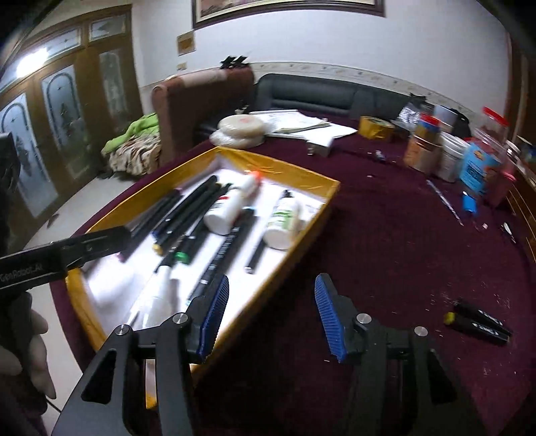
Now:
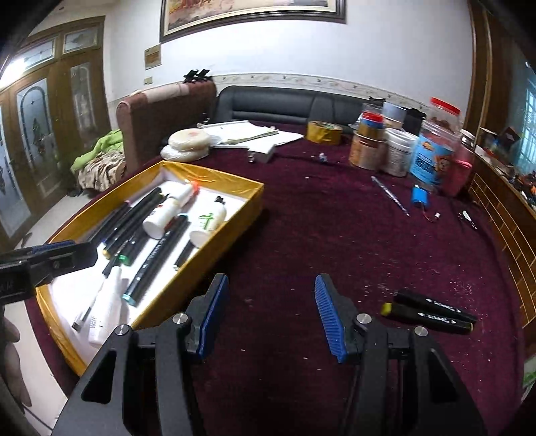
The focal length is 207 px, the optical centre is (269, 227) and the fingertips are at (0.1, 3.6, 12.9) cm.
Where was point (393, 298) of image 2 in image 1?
[453, 307]
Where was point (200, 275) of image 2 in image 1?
[282, 281]
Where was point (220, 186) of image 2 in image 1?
[287, 179]
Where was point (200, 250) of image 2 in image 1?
[287, 252]
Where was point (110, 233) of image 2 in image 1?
[162, 225]
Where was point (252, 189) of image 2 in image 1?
[326, 187]
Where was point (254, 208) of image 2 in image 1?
[329, 207]
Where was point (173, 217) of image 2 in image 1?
[239, 211]
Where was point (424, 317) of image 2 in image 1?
[477, 327]
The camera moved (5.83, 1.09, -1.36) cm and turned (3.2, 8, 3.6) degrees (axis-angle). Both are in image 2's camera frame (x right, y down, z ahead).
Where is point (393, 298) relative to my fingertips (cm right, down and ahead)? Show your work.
Match in image 1: (453, 307)
Lens distortion: too large to triangulate
Estimated depth ≈ 19.6 cm
Right of the camera ≈ 14.2 cm
Down from the camera ≈ 8.2 cm
Offset = (right, down, depth) - fingertips = (14.2, 8.2, 19.6) - (0.1, 3.6, 12.9) = (14.1, 4.6, 6.7) cm
Between the fingers? no
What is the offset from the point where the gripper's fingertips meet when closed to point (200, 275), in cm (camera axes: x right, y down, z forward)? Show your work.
Match in image 1: (282, 281)
Lens distortion: too large to triangulate
Estimated depth ≈ 19.6 cm
Right of the camera ≈ -6.9 cm
Down from the camera ≈ 4.9 cm
Offset = (right, down, depth) - fingertips = (-6.9, 4.9, 19.6) - (0.1, 3.6, 12.9) = (-7.0, 1.3, 6.7) cm
Between the fingers? no
